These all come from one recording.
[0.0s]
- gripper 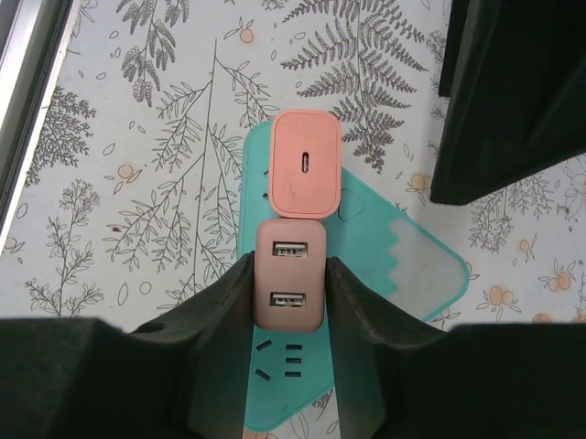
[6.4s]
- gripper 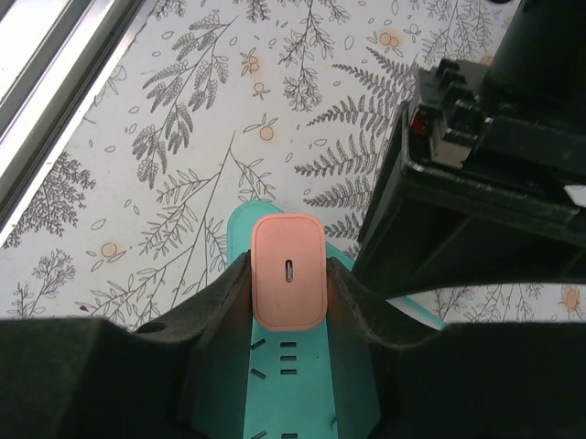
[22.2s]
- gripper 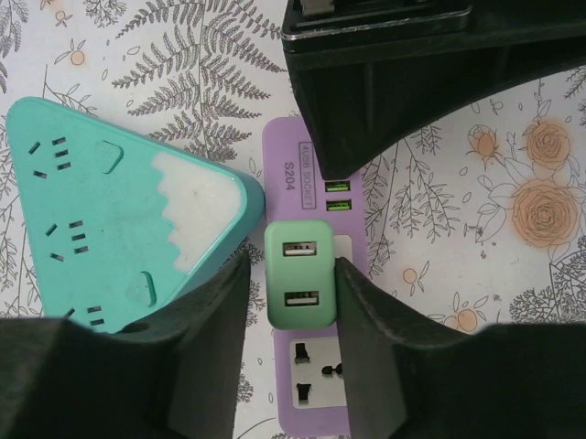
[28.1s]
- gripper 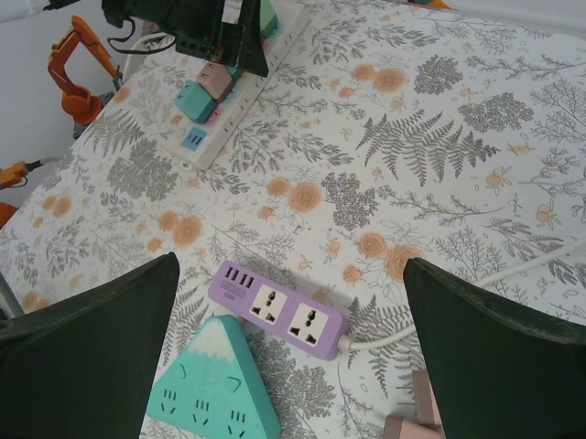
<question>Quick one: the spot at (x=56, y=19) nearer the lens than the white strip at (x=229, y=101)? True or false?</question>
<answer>false</answer>
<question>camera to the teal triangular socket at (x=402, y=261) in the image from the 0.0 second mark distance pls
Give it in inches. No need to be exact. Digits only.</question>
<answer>7</answer>
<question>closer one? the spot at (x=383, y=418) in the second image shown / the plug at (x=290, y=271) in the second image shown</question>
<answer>spot at (x=383, y=418) in the second image shown</answer>
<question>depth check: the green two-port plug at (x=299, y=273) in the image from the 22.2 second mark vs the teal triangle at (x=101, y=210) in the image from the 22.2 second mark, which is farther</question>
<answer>teal triangle</answer>
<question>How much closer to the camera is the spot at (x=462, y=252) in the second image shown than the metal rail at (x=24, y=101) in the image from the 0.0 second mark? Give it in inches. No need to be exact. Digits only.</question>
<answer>2</answer>
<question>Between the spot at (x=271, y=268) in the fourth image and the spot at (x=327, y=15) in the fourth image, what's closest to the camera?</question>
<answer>spot at (x=271, y=268) in the fourth image</answer>
